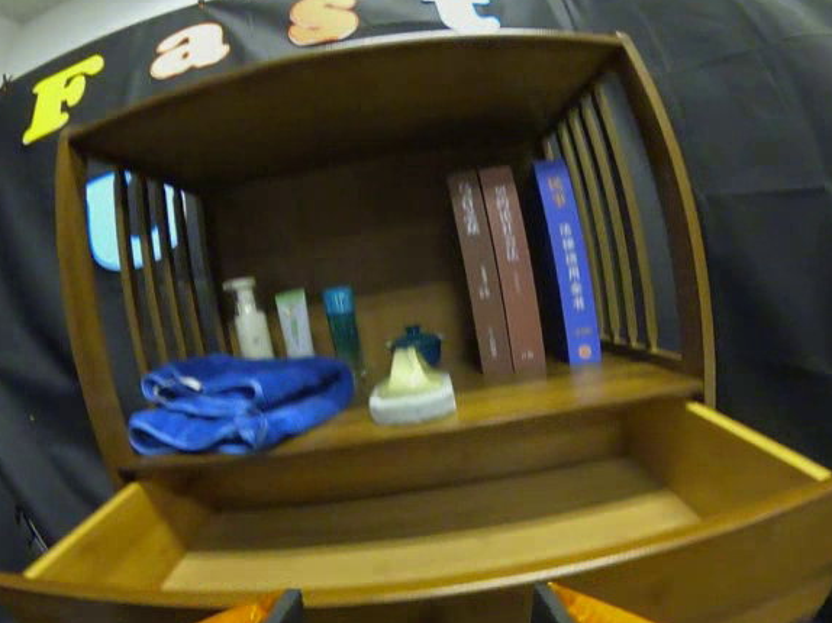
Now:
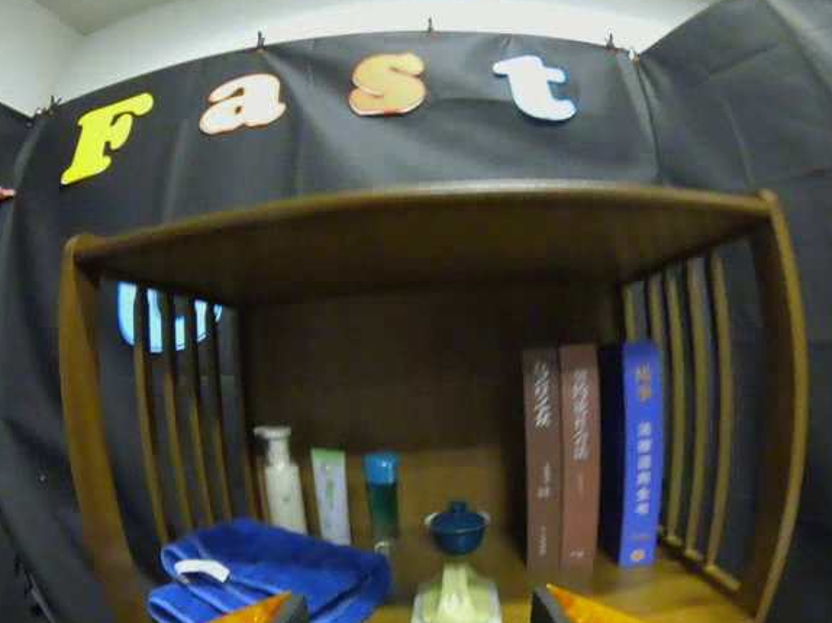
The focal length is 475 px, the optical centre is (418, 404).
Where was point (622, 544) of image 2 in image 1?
[568, 341]
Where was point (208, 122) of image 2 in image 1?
[158, 69]
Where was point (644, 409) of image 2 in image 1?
[562, 213]
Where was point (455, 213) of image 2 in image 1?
[366, 60]
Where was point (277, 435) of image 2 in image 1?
[243, 285]
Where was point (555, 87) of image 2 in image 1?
[480, 8]
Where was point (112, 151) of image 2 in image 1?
[69, 108]
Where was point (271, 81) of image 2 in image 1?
[214, 29]
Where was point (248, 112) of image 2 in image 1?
[195, 56]
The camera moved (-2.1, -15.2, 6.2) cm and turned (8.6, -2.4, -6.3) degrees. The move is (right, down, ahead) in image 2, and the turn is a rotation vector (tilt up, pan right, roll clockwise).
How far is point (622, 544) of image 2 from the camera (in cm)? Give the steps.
In image 1: (568, 341)
Lens distortion: too large to triangulate
Depth by eye ≈ 44.7 cm
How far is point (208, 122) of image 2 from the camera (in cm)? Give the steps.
In image 1: (158, 69)
Lens distortion: too large to triangulate
Depth by eye ≈ 99.2 cm
